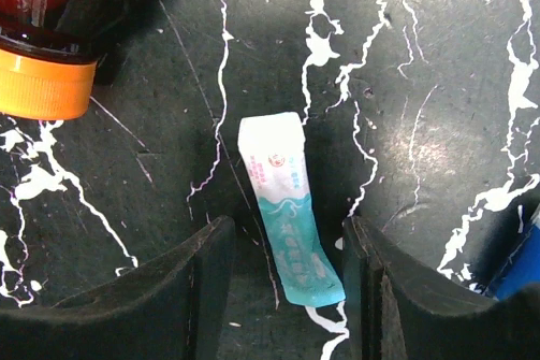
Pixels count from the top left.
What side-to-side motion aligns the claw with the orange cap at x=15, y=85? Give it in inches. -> For the orange cap at x=15, y=85: 2.5 in left.
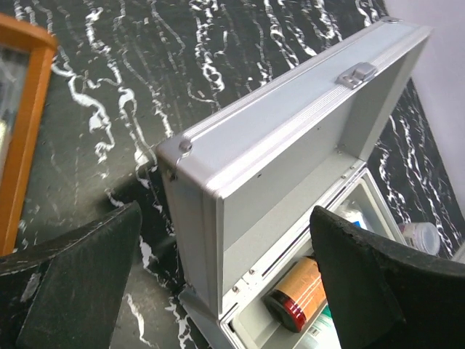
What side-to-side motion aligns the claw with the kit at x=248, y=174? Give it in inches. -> For the kit at x=248, y=174: 0.4 in right.
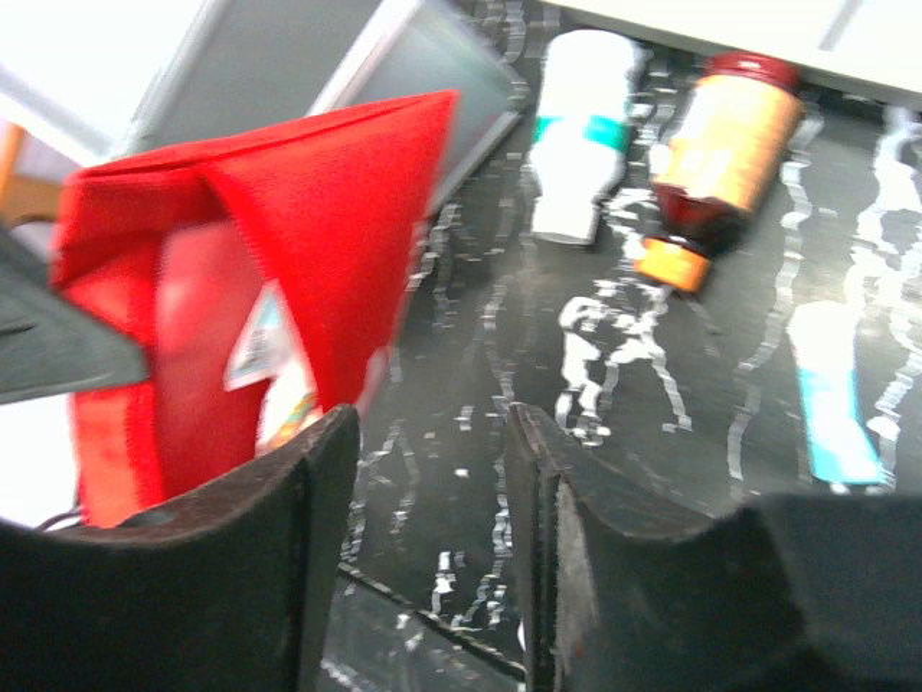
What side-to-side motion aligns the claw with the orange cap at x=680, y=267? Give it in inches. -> For the orange cap at x=680, y=267: 4.3 in right.
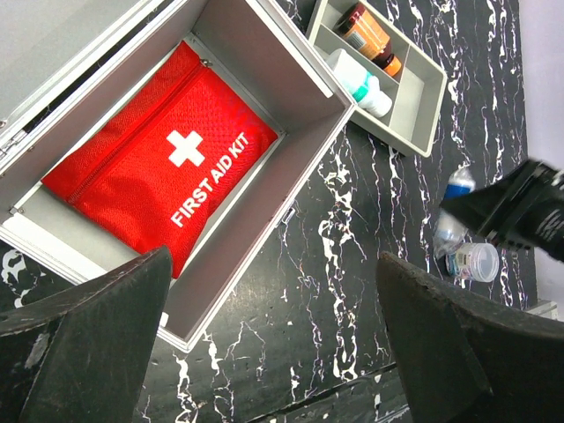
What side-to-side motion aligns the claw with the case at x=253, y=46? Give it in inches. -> For the case at x=253, y=46: 0.8 in left.
